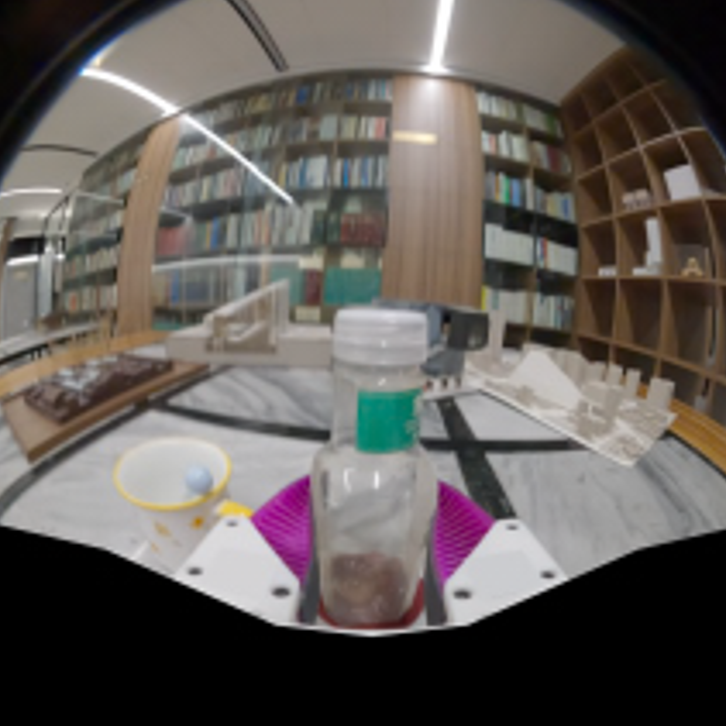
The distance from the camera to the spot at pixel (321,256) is 225.0 cm.
